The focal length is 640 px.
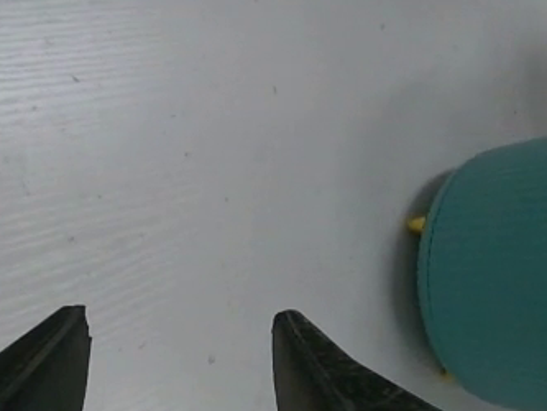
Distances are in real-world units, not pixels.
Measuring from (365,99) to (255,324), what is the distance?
0.137m

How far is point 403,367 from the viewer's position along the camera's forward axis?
1.170 feet

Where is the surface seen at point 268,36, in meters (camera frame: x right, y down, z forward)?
(-0.003, -0.081, 0.317)

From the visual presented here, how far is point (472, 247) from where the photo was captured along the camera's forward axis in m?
0.316

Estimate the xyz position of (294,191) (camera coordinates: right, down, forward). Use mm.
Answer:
(10, -6, 319)

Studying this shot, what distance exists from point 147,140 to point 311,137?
9.2 cm

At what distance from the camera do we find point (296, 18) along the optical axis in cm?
32.9

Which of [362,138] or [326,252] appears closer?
[326,252]

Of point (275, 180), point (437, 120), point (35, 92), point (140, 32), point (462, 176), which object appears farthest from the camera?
point (437, 120)

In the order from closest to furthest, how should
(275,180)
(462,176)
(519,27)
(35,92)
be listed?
(35,92), (275,180), (462,176), (519,27)

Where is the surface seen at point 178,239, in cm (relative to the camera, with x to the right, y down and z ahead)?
(-4.2, 1.5, 27.7)

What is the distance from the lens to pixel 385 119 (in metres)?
0.363

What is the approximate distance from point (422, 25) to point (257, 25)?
0.395 feet

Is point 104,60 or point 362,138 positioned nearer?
point 104,60

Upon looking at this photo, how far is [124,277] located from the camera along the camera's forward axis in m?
0.260

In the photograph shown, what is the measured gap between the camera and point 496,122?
0.425 metres

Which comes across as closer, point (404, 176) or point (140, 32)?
point (140, 32)

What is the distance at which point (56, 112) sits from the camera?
0.249 meters

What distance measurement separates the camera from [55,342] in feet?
0.372

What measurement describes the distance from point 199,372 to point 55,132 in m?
0.119

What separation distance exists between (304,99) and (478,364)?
0.157 meters

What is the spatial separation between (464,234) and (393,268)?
4.9cm

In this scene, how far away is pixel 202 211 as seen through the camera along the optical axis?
28.6 cm
